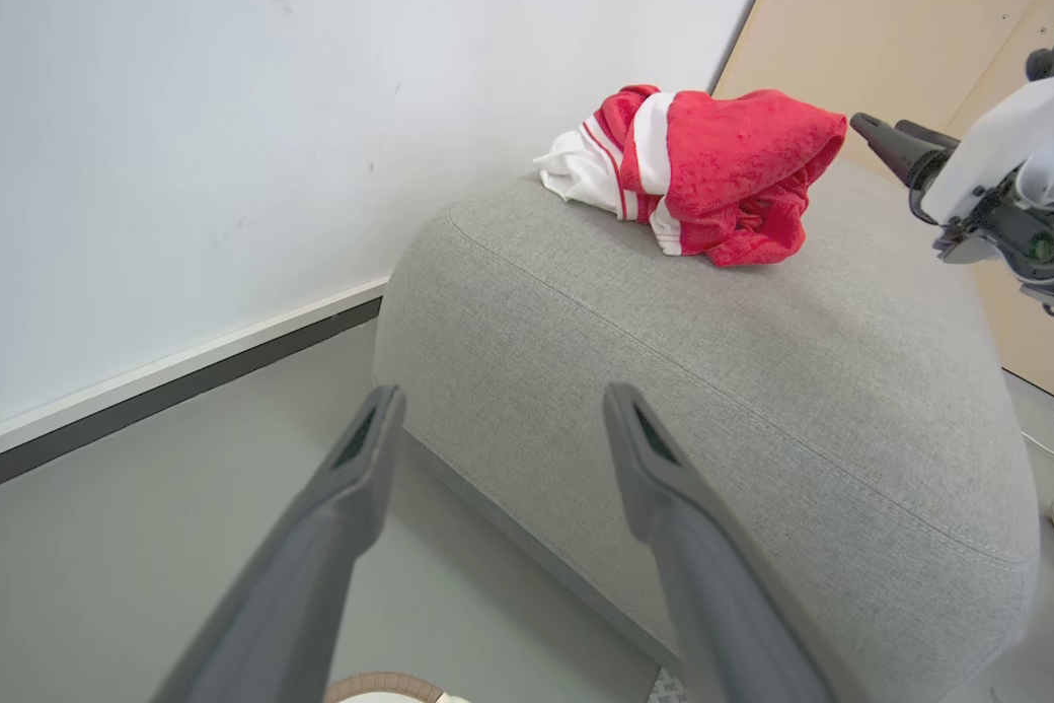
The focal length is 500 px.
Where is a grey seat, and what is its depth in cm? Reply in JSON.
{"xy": [756, 379], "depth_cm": 34.5}
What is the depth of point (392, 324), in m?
0.479
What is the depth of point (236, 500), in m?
0.530
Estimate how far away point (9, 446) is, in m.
0.455
